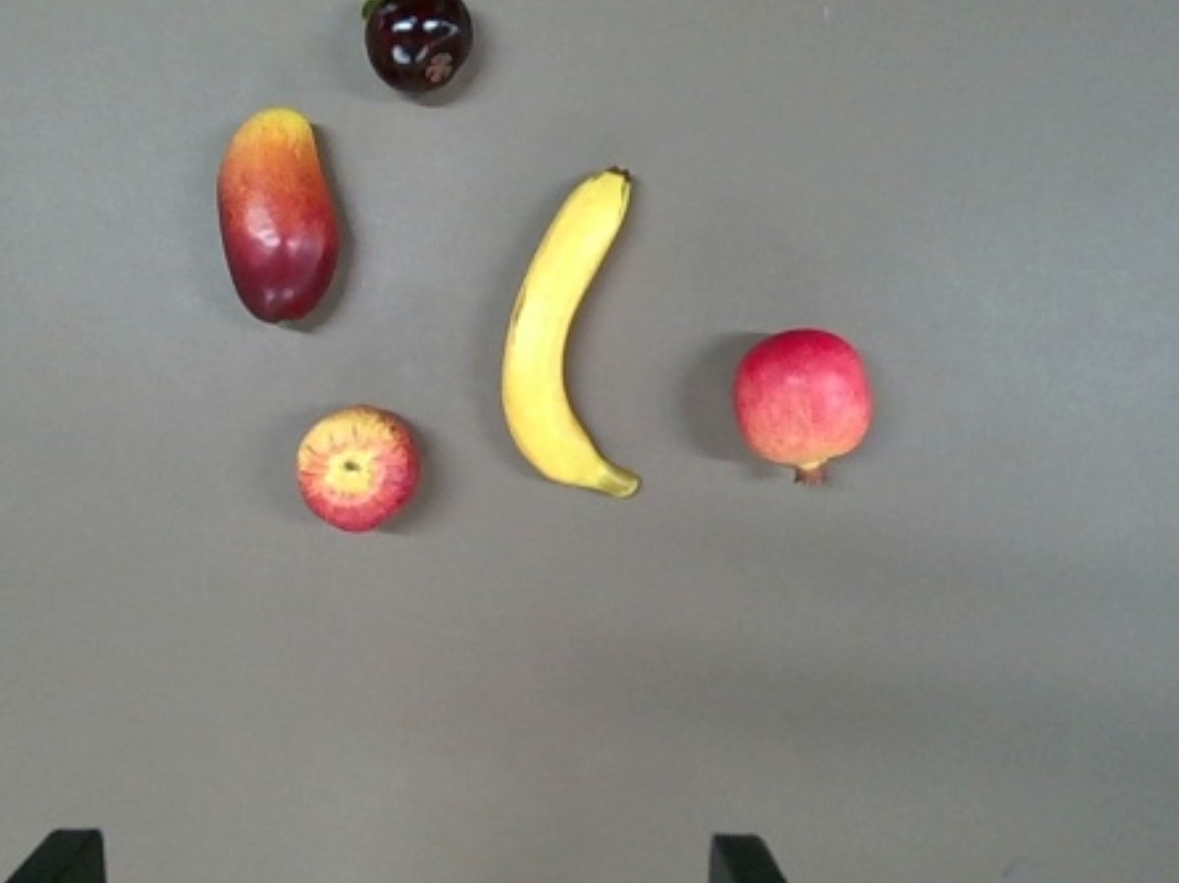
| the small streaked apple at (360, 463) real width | 70 millimetres |
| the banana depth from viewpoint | 602 millimetres |
